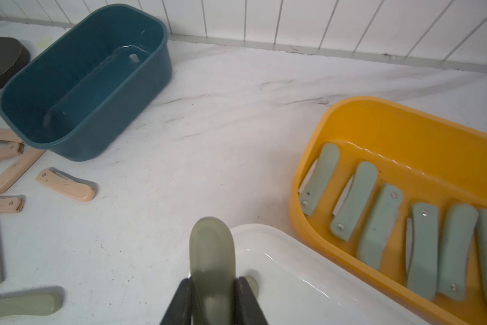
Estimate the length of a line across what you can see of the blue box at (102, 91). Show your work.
Actual size: about 17.0 cm
Edge pixels: (54, 43), (132, 121)
Size in pixels = sqrt((132 - 54)^2 + (121 - 43)^2) = 110 px
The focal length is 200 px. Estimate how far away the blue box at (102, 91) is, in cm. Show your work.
Distance from the camera = focal length * actual size / size in pixels = 200 * 17.0 / 110 = 30.9 cm
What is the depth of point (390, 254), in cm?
20.9
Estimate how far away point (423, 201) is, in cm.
22.2
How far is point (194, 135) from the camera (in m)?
0.30
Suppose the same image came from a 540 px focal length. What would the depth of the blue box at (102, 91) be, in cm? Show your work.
Distance from the camera = focal length * actual size / size in pixels = 540 * 17.0 / 110 = 83.5 cm
